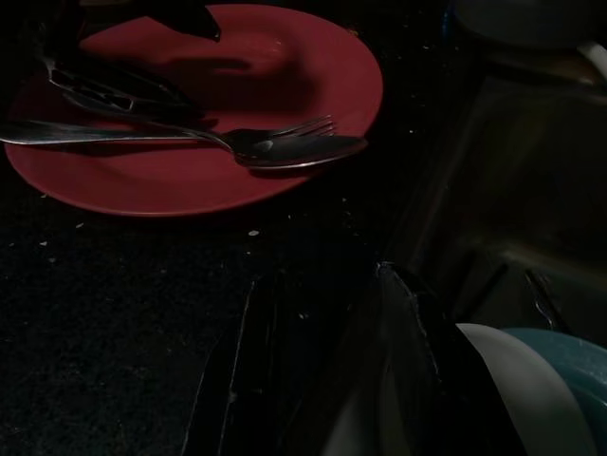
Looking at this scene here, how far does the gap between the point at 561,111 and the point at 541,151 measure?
32 mm

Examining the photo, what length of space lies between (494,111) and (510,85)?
0.027m

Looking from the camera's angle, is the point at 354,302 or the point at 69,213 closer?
the point at 354,302

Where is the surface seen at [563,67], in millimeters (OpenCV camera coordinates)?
(200, -113, 296)

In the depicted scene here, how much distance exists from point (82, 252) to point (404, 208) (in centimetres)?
15.3

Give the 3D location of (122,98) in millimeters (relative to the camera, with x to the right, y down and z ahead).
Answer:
(-100, -64, 209)

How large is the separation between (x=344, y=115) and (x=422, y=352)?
0.161 metres

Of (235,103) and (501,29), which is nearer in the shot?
(235,103)

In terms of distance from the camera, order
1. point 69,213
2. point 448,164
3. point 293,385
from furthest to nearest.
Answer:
point 448,164 > point 69,213 > point 293,385

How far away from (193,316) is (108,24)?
24.8 centimetres

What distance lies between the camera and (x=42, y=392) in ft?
0.431

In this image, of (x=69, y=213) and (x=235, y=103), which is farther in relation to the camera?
(x=235, y=103)

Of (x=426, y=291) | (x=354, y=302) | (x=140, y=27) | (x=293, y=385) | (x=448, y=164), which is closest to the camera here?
(x=426, y=291)

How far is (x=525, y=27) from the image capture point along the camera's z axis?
282 millimetres

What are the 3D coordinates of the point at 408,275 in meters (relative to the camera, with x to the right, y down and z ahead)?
(0.026, 0.016, 0.097)

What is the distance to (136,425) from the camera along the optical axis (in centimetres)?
12.3

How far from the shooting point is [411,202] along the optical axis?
0.192 metres

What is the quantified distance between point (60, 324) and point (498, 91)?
0.308 metres

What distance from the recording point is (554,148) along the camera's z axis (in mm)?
306

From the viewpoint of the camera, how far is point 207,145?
0.206 meters

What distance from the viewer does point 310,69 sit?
0.816ft

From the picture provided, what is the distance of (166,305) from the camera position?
0.154 metres

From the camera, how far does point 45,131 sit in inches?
7.66
